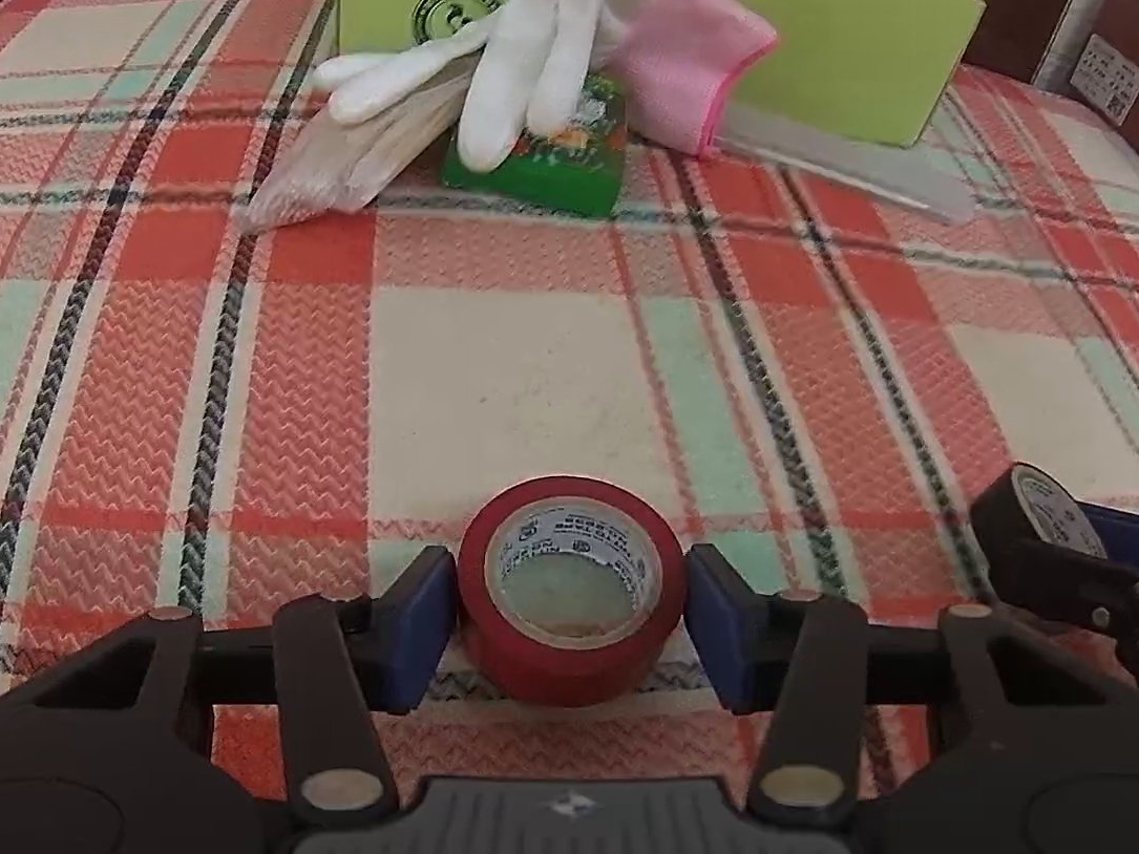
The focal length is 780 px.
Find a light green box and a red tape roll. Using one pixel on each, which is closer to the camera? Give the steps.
Light green box: pixel (874, 24), depth: about 29.5 cm
Red tape roll: pixel (577, 516), depth: about 15.4 cm
Compare the depths: 15.4 < 29.5
Closer to the camera: red tape roll
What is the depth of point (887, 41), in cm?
30.3
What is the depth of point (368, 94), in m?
0.23
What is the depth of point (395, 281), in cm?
22.9
